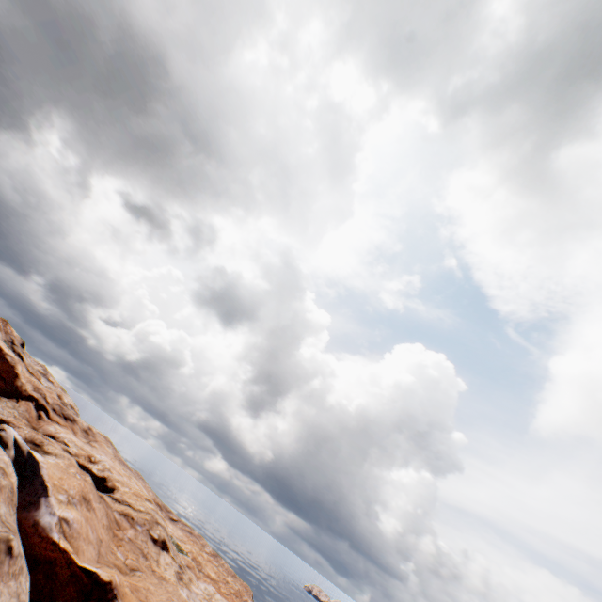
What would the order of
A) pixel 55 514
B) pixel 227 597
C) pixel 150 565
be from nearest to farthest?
1. pixel 55 514
2. pixel 150 565
3. pixel 227 597

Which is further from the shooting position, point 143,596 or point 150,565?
point 150,565

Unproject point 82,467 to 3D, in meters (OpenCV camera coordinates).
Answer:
(-24.25, 18.41, 33.38)

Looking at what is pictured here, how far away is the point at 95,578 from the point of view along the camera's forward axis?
61.3ft

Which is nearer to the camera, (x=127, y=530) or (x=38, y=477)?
(x=38, y=477)

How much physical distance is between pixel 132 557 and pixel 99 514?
5.05 metres

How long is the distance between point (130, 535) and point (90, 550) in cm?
719

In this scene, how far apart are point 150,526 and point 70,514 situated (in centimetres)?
1253

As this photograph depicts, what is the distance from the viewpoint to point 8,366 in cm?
3838

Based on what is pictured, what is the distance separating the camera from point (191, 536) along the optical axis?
165ft

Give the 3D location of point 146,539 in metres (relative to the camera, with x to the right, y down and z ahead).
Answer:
(-15.16, 23.37, 29.50)

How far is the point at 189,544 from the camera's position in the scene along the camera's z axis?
4781cm

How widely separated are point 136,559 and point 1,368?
29.3 meters

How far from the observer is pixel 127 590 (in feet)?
65.7

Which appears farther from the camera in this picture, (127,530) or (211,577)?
(211,577)

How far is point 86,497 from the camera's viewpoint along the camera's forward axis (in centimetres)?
2484

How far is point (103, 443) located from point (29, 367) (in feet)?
63.6

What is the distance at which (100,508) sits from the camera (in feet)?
85.8

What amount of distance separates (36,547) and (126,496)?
54.8ft

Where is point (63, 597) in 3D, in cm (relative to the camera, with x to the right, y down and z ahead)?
(-1455, 1818, 1844)

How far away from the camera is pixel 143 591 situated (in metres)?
23.2

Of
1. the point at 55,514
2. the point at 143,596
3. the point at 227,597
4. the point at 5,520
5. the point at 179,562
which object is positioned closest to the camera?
the point at 5,520

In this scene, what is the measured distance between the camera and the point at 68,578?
18.6 m
